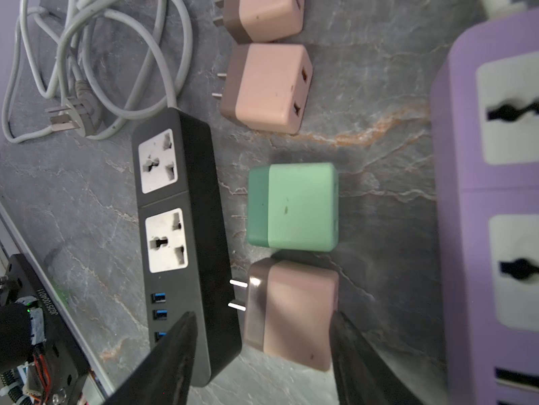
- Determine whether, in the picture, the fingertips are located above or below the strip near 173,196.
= below
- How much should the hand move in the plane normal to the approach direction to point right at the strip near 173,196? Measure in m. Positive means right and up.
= (-0.054, +0.022)
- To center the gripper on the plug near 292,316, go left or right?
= right
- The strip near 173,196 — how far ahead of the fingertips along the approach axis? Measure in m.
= 0.067
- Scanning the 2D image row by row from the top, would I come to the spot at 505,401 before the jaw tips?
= no
